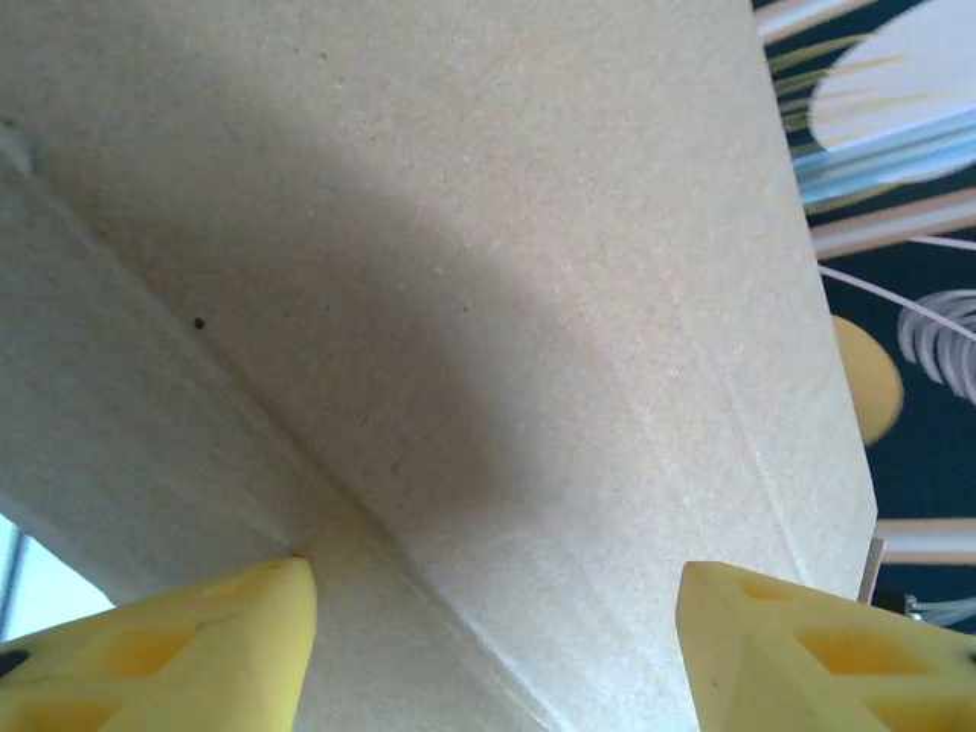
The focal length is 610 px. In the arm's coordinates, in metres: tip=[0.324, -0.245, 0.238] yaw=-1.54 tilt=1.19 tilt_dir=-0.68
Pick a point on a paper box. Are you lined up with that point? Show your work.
Paper box: at (458, 395)
Going straight down, the gripper lands at: (437, 587)
Offset right in the picture ≈ -0.005 m (measured parallel to the ground, though from here the point appears right of the landing spot)
Offset up in the picture ≈ 0.031 m
Picture right, in the arm's axes = (cos(yaw), sin(yaw)) = (cos(-1.54), sin(-1.54)) = (0.031, -1.000)
Picture up, in the arm's axes = (-sin(yaw), cos(yaw)) = (1.000, 0.031)
Move = offset right × picture right + offset up × picture up = -0.005 × (0.031, -1.000) + 0.031 × (1.000, 0.031) = (0.031, 0.006) m
Goal = tip + move = (0.324, -0.245) + (0.031, 0.006) = (0.355, -0.239) m
Distance to move = √(0.031² + 0.006²) = 0.032 m
Lined up (within 0.02 m)? 0.032 ≥ 0.02, so no
